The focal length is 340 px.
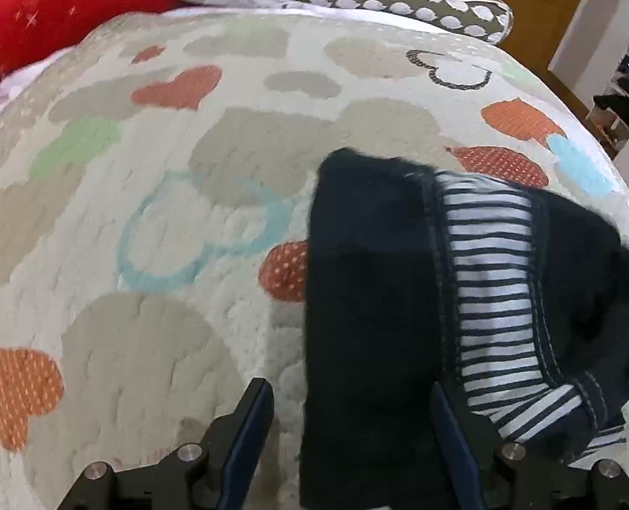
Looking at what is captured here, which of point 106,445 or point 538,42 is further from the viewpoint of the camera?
point 538,42

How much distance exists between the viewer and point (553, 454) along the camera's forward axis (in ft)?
0.270

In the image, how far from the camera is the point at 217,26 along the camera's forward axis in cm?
37.9

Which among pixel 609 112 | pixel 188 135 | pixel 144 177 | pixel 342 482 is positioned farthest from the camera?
pixel 609 112

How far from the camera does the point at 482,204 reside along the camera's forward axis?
12.3cm

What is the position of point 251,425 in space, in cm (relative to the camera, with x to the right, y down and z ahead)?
(-1.9, 4.9, 8.9)

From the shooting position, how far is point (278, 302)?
0.499 feet

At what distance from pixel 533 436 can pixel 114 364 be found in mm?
172

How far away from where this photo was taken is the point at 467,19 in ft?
1.595

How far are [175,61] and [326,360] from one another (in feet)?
1.189

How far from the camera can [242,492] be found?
0.071 m

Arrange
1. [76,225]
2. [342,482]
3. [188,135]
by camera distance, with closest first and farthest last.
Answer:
[342,482] < [76,225] < [188,135]

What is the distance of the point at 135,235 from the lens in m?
0.170

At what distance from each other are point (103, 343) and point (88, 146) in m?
0.181

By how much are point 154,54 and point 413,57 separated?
12.44 inches

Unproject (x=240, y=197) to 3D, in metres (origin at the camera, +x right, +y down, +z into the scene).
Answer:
(-0.043, -0.033, 0.191)

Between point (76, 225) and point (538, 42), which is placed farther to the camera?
point (538, 42)

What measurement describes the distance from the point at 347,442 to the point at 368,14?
0.643 m

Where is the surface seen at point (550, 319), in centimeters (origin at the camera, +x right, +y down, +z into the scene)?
(9.5, 2.4, 11.2)

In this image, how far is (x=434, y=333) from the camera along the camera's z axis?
4.52 inches

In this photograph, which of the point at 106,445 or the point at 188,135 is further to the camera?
the point at 188,135

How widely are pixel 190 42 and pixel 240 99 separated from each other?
18.4 cm

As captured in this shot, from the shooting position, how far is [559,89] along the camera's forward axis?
6.568 feet
